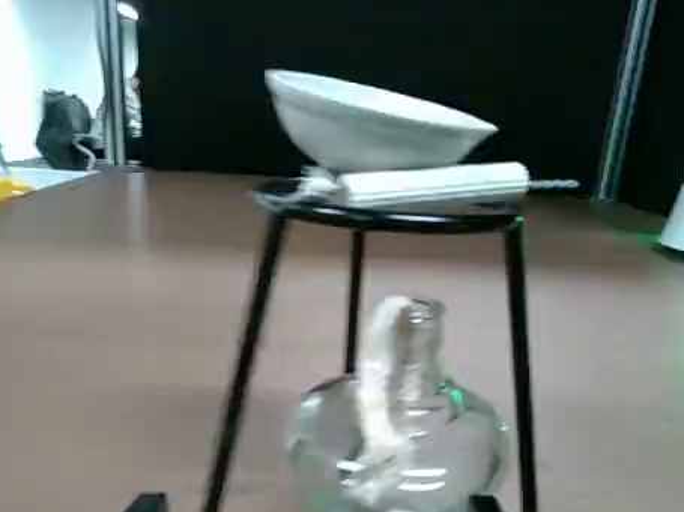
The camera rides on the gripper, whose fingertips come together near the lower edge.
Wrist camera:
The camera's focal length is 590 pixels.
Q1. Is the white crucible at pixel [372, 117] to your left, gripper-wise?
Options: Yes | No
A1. No

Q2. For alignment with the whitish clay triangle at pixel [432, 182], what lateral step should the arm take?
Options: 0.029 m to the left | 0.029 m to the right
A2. 0.029 m to the right

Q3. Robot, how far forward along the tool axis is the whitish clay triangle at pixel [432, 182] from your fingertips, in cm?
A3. 0.8 cm

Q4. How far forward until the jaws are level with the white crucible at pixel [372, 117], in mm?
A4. 8 mm

